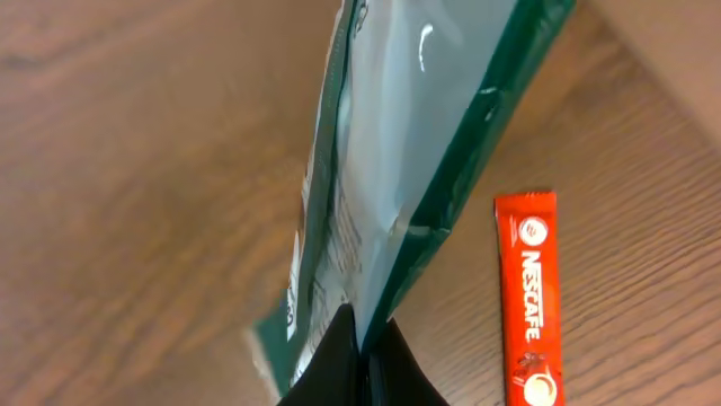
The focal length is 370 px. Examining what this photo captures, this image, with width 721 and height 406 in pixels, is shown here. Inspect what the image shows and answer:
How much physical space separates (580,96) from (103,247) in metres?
0.334

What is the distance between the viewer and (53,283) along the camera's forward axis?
0.260 m

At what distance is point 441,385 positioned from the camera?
21.0 centimetres

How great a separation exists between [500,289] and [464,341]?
3.7cm

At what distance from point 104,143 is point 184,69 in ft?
0.269

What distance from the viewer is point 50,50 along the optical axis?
29.4cm

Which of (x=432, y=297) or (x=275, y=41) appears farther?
(x=275, y=41)

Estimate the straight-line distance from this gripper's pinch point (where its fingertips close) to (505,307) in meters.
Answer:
0.143

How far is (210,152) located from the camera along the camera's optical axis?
0.257 m

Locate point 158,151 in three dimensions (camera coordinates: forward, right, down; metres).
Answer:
(0.263, -0.144, -0.036)

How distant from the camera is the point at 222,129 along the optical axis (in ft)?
0.847

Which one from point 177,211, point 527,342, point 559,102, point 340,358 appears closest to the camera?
point 340,358

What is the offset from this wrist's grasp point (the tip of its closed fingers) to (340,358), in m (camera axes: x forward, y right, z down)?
(-0.026, -0.003, -0.005)

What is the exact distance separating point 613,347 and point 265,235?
0.701 ft

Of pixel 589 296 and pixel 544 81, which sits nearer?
pixel 589 296

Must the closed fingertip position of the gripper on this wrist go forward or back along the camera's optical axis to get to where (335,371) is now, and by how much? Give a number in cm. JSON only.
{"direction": "back", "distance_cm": 2.9}

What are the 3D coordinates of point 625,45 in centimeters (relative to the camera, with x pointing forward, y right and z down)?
(22.2, 16.5, -9.5)

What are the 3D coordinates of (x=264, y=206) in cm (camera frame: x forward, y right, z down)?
(24.4, -6.2, 0.4)

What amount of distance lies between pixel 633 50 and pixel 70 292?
1.329 feet

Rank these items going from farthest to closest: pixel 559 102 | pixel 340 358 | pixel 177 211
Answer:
pixel 177 211, pixel 559 102, pixel 340 358

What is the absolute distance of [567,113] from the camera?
0.221m

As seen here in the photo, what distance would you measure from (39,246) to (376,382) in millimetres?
312

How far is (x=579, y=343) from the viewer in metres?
0.202

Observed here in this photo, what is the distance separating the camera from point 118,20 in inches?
11.33

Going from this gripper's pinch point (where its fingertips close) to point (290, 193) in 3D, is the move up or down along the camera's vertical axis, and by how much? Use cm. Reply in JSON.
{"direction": "up", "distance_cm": 4.0}

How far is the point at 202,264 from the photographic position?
24.4cm
